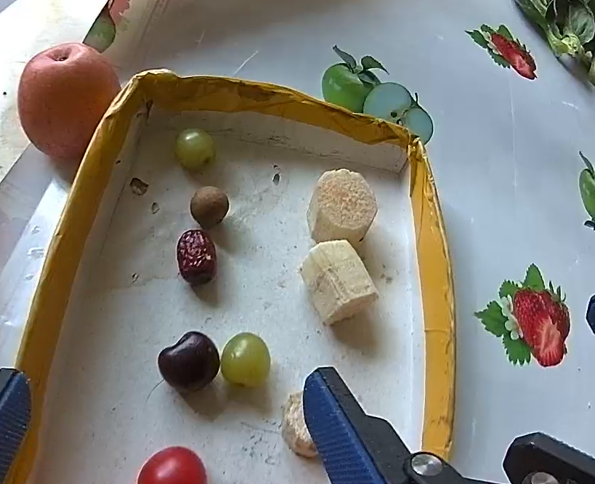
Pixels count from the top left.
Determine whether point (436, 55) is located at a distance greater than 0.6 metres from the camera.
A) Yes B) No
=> B
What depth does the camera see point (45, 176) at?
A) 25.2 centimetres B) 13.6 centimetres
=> A
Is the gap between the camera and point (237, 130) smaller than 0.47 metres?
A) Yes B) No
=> A
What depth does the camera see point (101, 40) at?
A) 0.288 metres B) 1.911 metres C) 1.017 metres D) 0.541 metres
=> A
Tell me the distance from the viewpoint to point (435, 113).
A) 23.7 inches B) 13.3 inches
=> B
